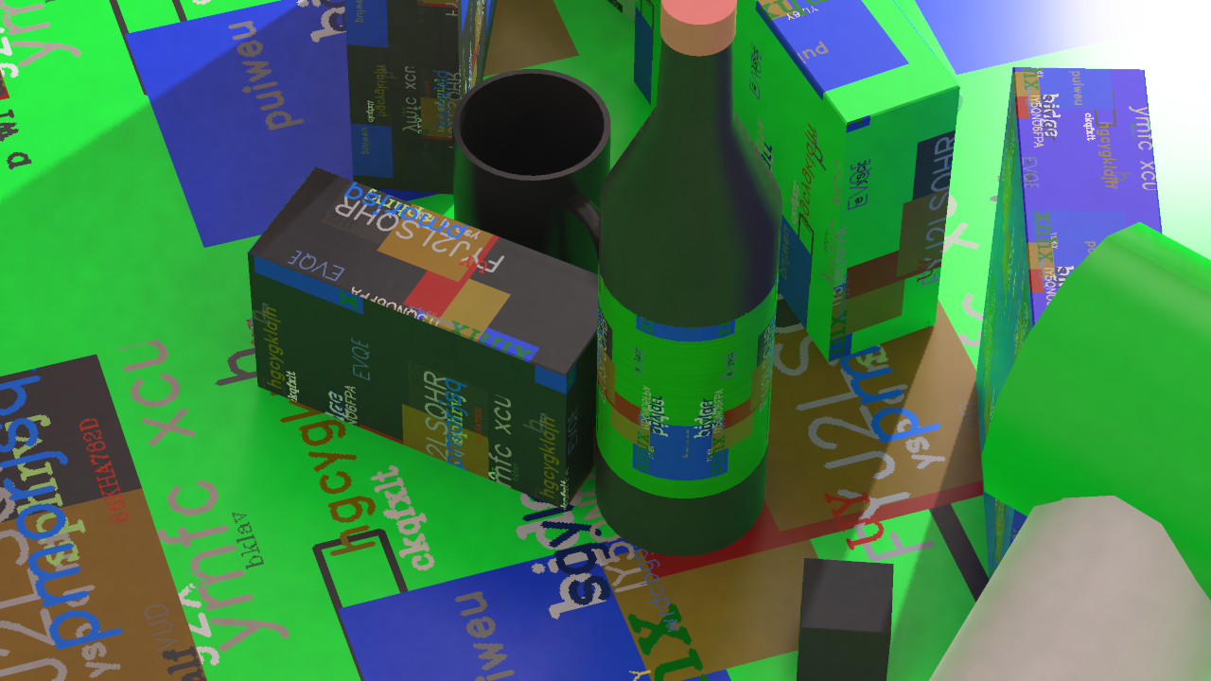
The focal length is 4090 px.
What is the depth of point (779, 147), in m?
1.86
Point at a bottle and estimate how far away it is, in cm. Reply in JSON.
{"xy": [687, 305], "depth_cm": 169.0}
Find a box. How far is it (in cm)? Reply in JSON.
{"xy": [429, 335], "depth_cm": 178.7}
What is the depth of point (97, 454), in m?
1.85
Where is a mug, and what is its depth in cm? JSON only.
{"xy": [533, 144], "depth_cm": 190.5}
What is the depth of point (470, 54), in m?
1.94
